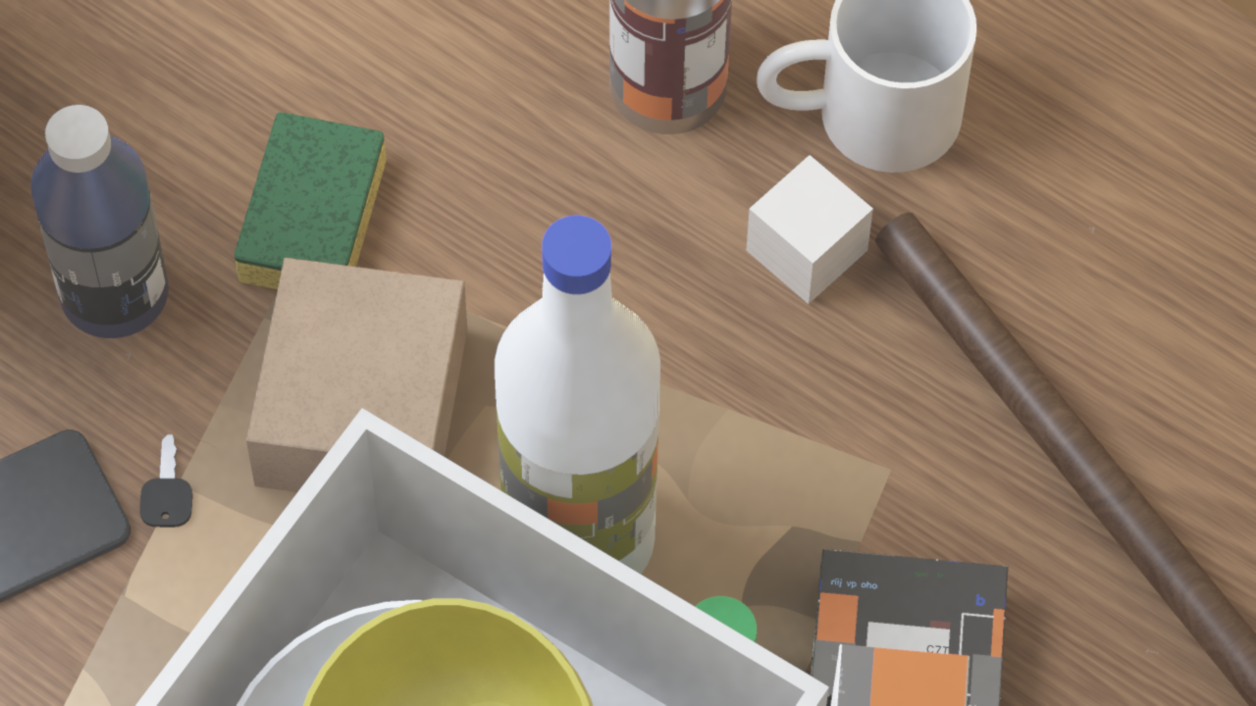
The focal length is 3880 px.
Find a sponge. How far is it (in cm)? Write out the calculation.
Location: (309, 197)
Edges: (253, 190), (368, 223)
Apparent size = √((368 - 253)² + (223 - 190)²) = 120 px
Physical size ≈ 6.2 cm
Depth = focal length × physical size / apparent size = 3880 × 6.2 / 120 = 200.5 cm
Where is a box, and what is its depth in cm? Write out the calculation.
Location: (353, 364)
Edges: (261, 370), (454, 396)
Apparent size = √((454 - 261)² + (396 - 370)²) = 195 px
Physical size ≈ 9.6 cm
Depth = focal length × physical size / apparent size = 3880 × 9.6 / 195 = 191.0 cm
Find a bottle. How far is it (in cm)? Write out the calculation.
Location: (581, 401)
Edges: (496, 391), (659, 396)
Apparent size = √((659 - 496)² + (396 - 391)²) = 163 px
Physical size ≈ 7.4 cm
Depth = focal length × physical size / apparent size = 3880 × 7.4 / 163 = 176.1 cm
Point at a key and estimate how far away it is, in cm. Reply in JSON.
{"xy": [166, 493], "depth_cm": 194.7}
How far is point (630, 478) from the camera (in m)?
1.82
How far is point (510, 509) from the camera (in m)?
1.82
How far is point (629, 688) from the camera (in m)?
1.90
